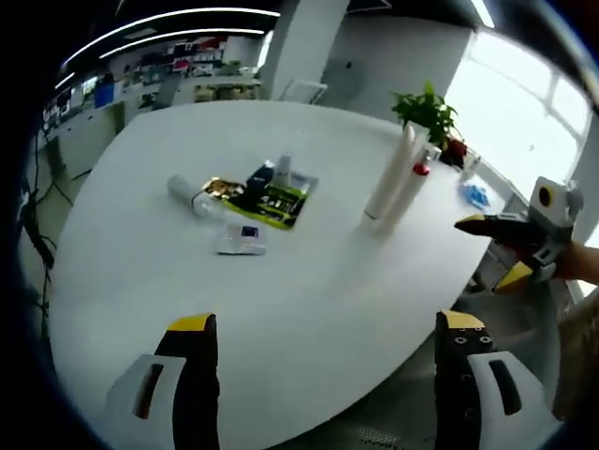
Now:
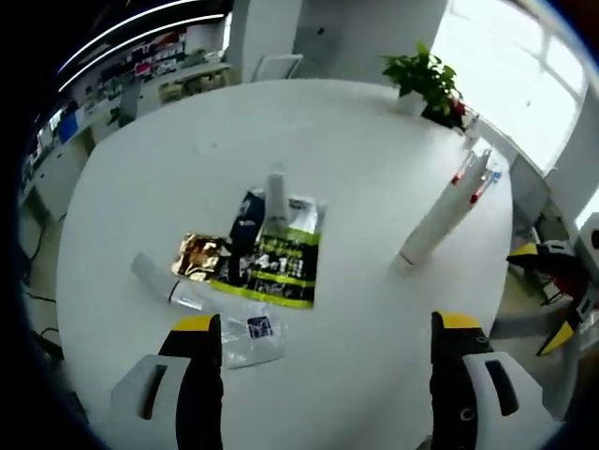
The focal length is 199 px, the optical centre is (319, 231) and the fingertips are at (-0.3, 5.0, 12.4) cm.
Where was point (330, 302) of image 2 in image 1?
[306, 231]
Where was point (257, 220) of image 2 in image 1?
[267, 179]
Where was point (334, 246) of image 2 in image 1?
[319, 203]
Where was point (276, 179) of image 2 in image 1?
[286, 158]
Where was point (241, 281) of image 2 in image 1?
[246, 206]
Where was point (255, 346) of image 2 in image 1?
[244, 242]
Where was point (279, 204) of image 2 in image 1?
[285, 168]
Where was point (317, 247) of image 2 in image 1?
[304, 200]
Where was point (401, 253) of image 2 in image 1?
[365, 211]
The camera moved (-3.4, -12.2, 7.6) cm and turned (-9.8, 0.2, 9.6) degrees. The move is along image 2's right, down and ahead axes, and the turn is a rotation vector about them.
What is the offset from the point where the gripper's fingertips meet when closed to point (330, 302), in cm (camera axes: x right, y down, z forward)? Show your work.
Match in image 1: (306, 231)
Lens distortion: small
Corrected for the turn = (306, 231) rotated by (9.8, -0.2, -9.6) degrees = (302, 199)
Shift in y = 199 - 302 = -103 px
Pixels from centre = 199 - 231 = -32 px
Depth = (focal length · move down - pixels from centre · move ahead) / shift = (199 · (-12.2) - (-32) · 7.6) / (-103) = (-2427.8 - (-243.2)) / (-103) = -2184.6 / (-103) = 21.2 cm
Right of the camera ≈ 1.3 cm
Down from the camera ≈ 7.9 cm
From the fingertips = (right, down, depth) - fingertips = (1.3, 7.9, 21.2) - (-0.3, 5.0, 12.4) = (1.6, 2.9, 8.8) cm
Would closing now pinch that exact spot? no
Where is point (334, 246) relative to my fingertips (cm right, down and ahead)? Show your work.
Match in image 1: (319, 203)
Lens distortion: small
Corrected for the turn = (319, 203) rotated by (9.8, -0.2, -9.6) degrees = (311, 168)
Shift in y = 168 - 246 = -78 px
Pixels from centre = 168 - 231 = -63 px
Depth = (focal length · move down - pixels from centre · move ahead) / shift = (199 · (-12.2) - (-63) · 7.6) / (-78) = (-2427.8 - (-478.8)) / (-78) = -1949 / (-78) = 25.0 cm
Right of the camera = (x - centre x) · depth / focal length = (334 - 319) · 25.0 / 199 = 1.9 cm
Down from the camera = (y - centre y) · depth / focal length = (246 - 231) · 25.0 / 199 = 1.9 cm
From the fingertips = (right, down, depth) - fingertips = (1.9, 1.9, 25.0) - (-0.3, 5.0, 12.4) = (2.2, -3.1, 12.6) cm
Would closing now pinch that exact spot? no
